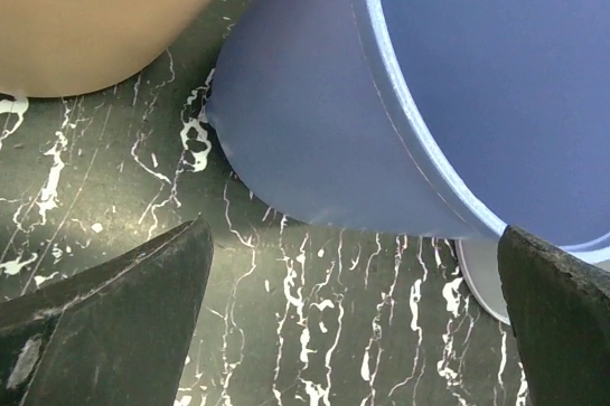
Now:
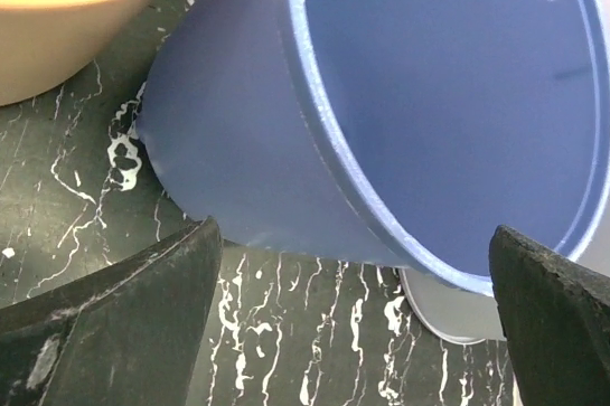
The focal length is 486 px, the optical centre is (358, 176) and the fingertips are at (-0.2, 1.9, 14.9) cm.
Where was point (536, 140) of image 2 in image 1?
[602, 114]
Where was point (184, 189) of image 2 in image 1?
[251, 169]
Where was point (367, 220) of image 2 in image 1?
[438, 187]
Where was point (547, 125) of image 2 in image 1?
out of view
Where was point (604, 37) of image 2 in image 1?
out of view
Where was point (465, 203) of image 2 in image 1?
[526, 178]
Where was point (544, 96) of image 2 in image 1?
out of view
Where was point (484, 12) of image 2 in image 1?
out of view
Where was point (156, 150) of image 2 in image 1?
[225, 133]
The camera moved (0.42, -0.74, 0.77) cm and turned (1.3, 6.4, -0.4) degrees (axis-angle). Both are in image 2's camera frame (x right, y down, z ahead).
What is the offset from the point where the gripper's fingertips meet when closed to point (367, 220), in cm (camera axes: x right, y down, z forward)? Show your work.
Match in image 1: (438, 187)
Lens distortion: small
Without the rotation = (438, 187) rotated by (-1.3, -6.4, 0.4) degrees = (383, 198)
Parallax in y = 198 - 220 = -22 px
Pixels from centre = 198 - 176 = 22 px
Depth = (focal length · move down - pixels from centre · move ahead) / parallax = (486 · (-0.74) - 22 · 0.77) / (-22) = (-359.64 - 16.94) / (-22) = -376.58 / (-22) = 17.1 cm
Right of the camera = (x - centre x) · depth / focal length = (367 - 358) · 17.1 / 486 = 0.3 cm
Down from the camera = (y - centre y) · depth / focal length = (220 - 176) · 17.1 / 486 = 1.5 cm
Offset = (right, down, depth) - fingertips = (0.3, 1.5, 17.1) - (-0.2, 1.9, 14.9) = (0.5, -0.4, 2.2) cm
Between the fingers? no
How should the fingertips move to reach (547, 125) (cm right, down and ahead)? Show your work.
Match in image 1: out of view, so can't triangulate
Depth by eye ≈ 31.9 cm
Right of the camera = (x - centre x) · depth / focal length = (547 - 358) · 31.9 / 486 = 12.4 cm
Down from the camera = (y - centre y) · depth / focal length = (125 - 176) · 31.9 / 486 = -3.3 cm
Offset = (right, down, depth) - fingertips = (12.4, -3.3, 31.9) - (-0.2, 1.9, 14.9) = (12.6, -5.2, 17.0) cm
Between the fingers? no
